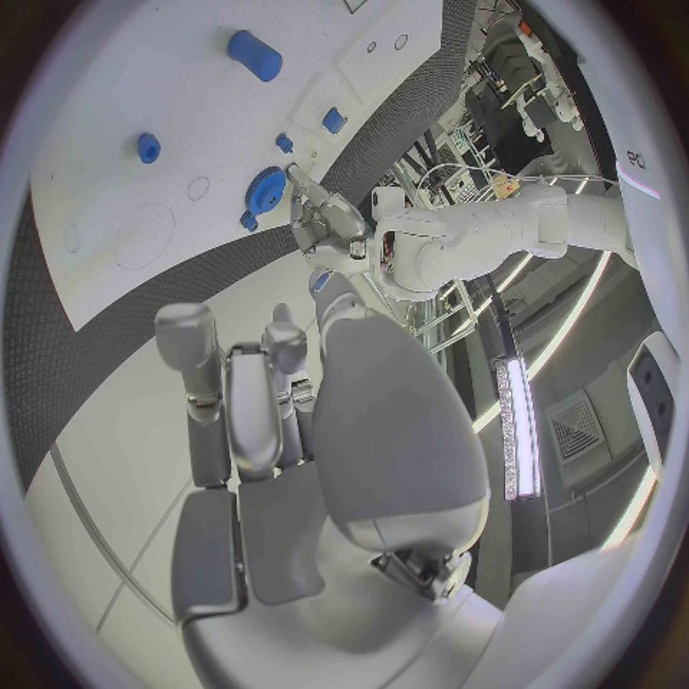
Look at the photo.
<question>Where in the image can you see a gear?</question>
<answer><264, 187></answer>
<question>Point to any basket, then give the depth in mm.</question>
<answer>The camera can't see the basket from here.</answer>
<question>For this image, determine the depth of pixel <190, 211>.</question>
<answer>Looks like 145 mm.</answer>
